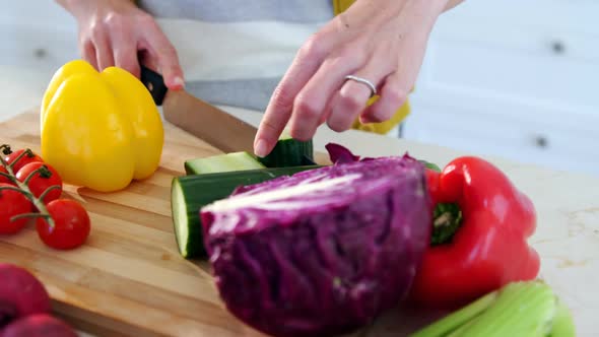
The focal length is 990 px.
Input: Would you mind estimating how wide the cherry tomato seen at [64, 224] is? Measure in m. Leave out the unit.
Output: 0.033
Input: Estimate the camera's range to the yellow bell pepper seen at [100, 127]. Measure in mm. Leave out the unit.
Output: 680
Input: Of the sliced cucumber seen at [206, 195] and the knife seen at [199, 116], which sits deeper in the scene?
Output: knife
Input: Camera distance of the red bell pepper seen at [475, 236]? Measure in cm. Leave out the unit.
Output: 56.5
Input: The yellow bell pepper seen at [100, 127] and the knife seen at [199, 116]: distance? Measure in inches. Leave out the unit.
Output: 4.4
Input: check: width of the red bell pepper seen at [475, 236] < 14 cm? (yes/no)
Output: yes
